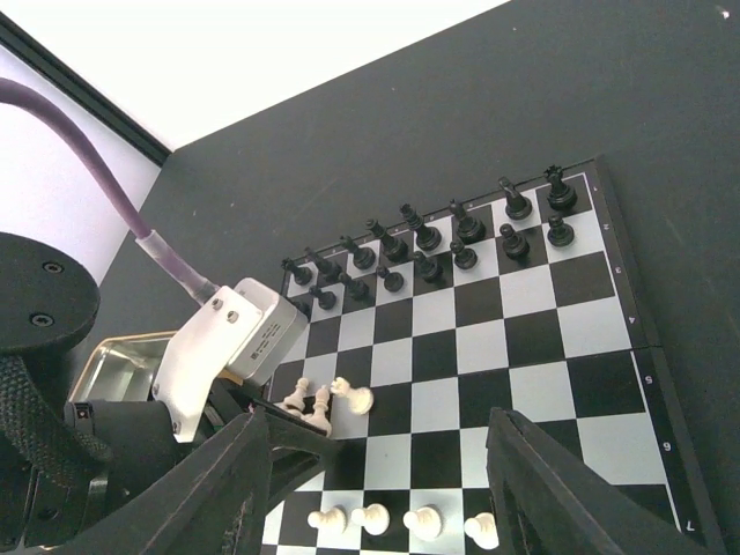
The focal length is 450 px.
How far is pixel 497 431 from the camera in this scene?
3.43 inches

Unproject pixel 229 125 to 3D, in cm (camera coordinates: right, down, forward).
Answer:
(-22.3, -25.2, 74.0)

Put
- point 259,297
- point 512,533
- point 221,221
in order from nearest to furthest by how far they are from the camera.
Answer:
point 512,533, point 259,297, point 221,221

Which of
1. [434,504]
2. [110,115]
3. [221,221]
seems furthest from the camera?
[110,115]

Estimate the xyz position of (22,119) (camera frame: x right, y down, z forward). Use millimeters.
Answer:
(-543, -252, 708)

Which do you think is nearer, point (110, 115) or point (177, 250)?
point (177, 250)

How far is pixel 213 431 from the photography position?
0.207 metres

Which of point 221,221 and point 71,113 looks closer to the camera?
point 221,221

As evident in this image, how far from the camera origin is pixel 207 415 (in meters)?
0.213

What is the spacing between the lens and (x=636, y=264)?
26.6cm

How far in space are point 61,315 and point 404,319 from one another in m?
0.218

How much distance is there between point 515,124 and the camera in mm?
380

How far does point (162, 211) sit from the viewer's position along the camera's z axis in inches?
28.16

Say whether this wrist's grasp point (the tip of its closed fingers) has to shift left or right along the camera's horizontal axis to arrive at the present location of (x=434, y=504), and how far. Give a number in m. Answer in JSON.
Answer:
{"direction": "right", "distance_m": 0.035}

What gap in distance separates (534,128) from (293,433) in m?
0.297

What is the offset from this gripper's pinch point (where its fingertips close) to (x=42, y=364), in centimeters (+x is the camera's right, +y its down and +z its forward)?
(-10.0, -0.7, 3.9)

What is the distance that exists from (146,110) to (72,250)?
0.280m

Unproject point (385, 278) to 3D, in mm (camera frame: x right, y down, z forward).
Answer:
(15, -1, 336)

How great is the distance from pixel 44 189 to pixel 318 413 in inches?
26.86

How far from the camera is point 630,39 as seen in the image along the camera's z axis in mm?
358

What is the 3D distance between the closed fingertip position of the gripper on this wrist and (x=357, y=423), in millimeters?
212

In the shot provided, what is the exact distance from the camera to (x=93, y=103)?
2.566ft

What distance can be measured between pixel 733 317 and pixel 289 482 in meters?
0.250

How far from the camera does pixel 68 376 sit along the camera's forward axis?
150 millimetres

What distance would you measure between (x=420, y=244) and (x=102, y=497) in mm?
245

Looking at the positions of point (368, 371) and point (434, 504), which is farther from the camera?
point (368, 371)

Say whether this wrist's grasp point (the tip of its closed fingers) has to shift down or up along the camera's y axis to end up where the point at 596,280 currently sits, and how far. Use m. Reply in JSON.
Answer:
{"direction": "up", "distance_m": 0.032}
